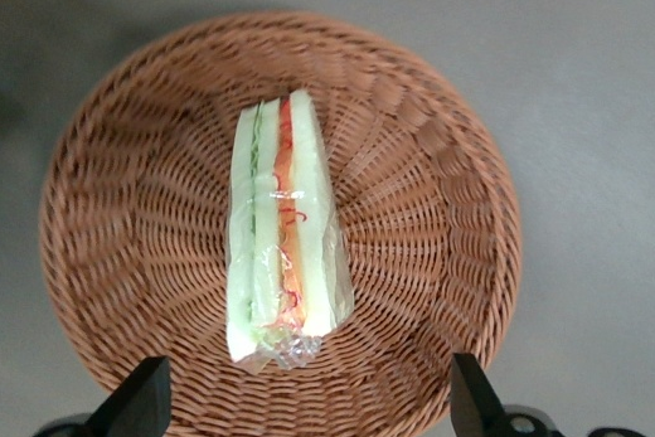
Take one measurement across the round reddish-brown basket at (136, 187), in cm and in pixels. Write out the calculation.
Actual span ≈ 28.7 cm
Edge pixels: (40, 237), (519, 237)
Span in the image = 519 - 40 = 479 px
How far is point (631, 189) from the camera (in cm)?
34.1
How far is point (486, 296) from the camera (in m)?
0.303
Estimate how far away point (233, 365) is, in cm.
35.2
